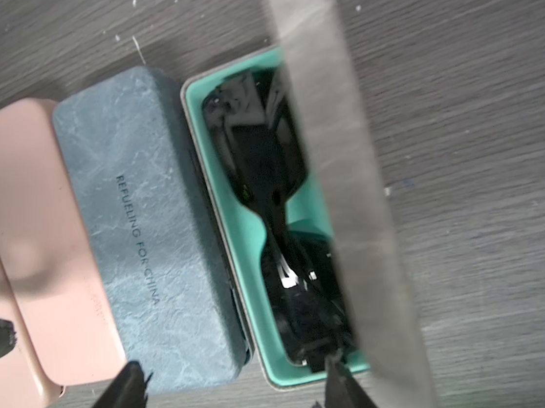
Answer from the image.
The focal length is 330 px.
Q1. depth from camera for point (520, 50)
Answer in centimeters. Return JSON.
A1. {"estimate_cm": 15.2}

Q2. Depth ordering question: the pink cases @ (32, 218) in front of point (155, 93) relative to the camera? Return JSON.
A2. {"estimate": false}

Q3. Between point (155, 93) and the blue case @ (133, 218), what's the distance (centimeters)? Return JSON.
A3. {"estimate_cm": 6.0}

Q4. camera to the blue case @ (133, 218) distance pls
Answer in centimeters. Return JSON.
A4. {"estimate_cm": 16.4}

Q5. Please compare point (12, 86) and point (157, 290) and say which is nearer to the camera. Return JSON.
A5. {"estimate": "point (157, 290)"}

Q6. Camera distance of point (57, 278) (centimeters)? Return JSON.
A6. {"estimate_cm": 18.6}

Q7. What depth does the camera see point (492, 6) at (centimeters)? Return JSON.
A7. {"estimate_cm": 15.0}

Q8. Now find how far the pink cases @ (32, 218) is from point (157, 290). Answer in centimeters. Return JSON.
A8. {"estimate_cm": 8.8}

